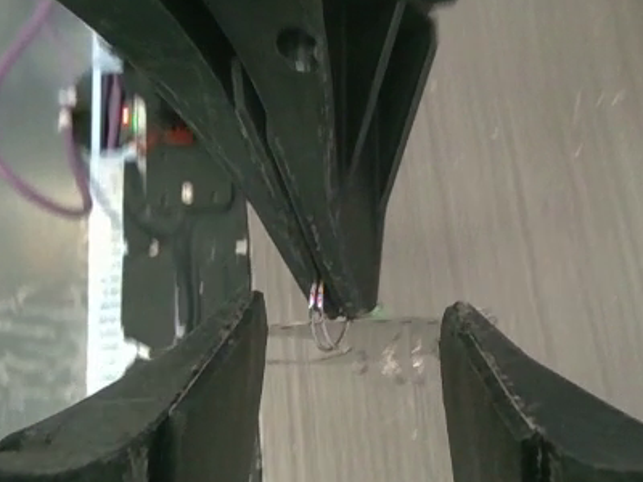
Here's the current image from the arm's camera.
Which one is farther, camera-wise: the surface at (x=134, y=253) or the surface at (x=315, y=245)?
the surface at (x=134, y=253)

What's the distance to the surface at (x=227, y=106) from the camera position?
14.8 cm

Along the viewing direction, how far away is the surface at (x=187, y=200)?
58.0 cm

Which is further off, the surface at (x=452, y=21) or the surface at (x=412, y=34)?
the surface at (x=452, y=21)

